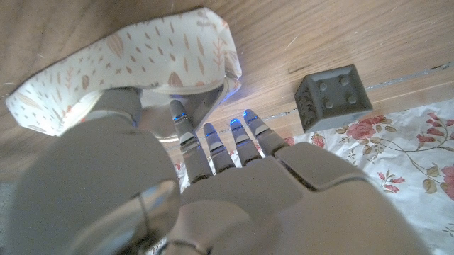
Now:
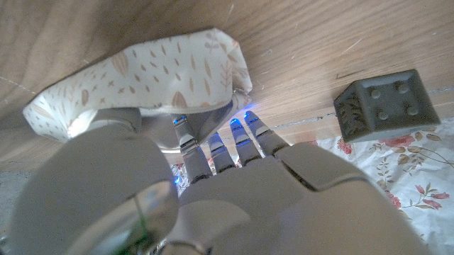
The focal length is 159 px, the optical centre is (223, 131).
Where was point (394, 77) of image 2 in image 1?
[337, 71]
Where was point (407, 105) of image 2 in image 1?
[348, 95]
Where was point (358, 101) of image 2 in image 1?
[309, 93]
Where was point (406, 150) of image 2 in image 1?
[369, 141]
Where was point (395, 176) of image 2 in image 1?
[361, 165]
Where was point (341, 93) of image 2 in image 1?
[298, 88]
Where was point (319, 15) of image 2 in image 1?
[253, 15]
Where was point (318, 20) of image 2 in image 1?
[254, 19]
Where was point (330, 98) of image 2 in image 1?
[290, 93]
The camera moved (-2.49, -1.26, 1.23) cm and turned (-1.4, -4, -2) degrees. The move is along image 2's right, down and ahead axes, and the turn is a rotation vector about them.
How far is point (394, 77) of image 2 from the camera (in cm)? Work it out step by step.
Match in image 1: (337, 71)
Lens distortion: small, but non-square pixels can throw off triangulation
Depth by eye ~ 15.7 cm
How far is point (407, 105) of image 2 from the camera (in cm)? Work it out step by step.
Match in image 1: (348, 95)
Lens distortion: small
Without the rotation = (348, 95) rotated by (1.4, 4, 2) degrees = (369, 93)
Shift in x = 369 - 407 = -38 px
Pixels from centre = 369 - 223 = 146 px
Depth = (focal length * move right - pixels from centre * move ahead) / shift = (159 * (-2.49) - 146 * 1.23) / (-38) = (-395.91 - 179.58) / (-38) = -575.49 / (-38) = 15.1 cm
